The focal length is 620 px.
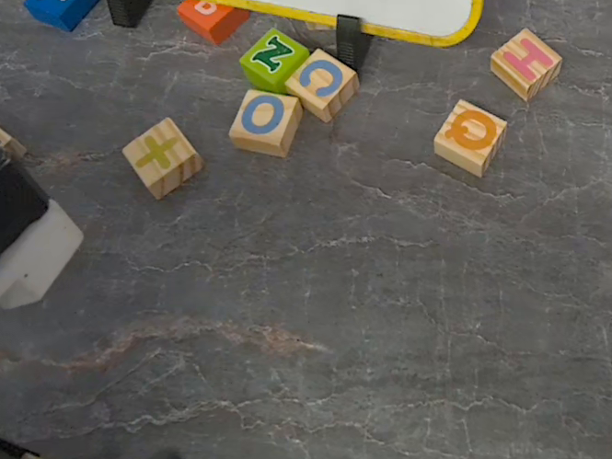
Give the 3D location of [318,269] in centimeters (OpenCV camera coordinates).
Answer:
(1.0, 1.7, 32.7)

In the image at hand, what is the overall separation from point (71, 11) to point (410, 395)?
0.308 meters

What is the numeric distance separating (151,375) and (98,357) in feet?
0.092

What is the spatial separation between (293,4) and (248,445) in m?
0.223

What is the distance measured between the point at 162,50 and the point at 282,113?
0.104 metres

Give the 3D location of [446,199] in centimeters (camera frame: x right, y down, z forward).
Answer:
(7.6, -1.5, 32.5)

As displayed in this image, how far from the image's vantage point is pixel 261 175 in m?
0.356

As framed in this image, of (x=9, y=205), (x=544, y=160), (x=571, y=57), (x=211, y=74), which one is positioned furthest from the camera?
(x=211, y=74)

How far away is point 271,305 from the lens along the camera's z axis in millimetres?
325

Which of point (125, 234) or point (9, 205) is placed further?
point (125, 234)

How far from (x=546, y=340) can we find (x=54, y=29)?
1.159 feet

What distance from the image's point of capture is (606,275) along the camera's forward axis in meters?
0.289

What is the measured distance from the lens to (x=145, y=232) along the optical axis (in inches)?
14.10

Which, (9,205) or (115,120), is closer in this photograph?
(9,205)

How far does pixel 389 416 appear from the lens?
0.955ft

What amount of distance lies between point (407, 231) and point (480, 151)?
0.182ft

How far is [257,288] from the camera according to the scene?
33.1 centimetres

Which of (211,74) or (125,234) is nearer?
(125,234)

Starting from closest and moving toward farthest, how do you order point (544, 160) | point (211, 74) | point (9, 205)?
point (9, 205) < point (544, 160) < point (211, 74)

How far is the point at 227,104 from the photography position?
38.1cm

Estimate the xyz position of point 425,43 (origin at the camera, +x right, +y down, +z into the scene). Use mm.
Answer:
(70, -101, 346)

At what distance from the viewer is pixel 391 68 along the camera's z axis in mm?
366

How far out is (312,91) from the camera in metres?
0.354
